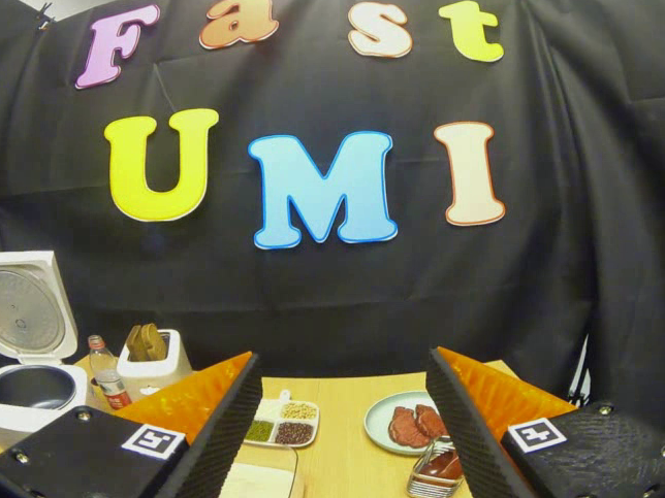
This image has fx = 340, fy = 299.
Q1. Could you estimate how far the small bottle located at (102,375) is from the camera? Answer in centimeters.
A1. Its depth is about 46.1 centimeters.

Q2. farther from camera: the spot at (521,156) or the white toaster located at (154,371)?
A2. The spot at (521,156) is more distant.

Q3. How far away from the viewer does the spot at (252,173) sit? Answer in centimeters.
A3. It's about 74.3 centimeters away.

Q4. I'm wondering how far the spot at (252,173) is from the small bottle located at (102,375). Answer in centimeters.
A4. About 60.1 centimeters, straight-line.

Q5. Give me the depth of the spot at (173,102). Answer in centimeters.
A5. It's 69.8 centimeters away.

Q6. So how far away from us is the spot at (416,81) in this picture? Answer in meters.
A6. That's 0.748 meters.

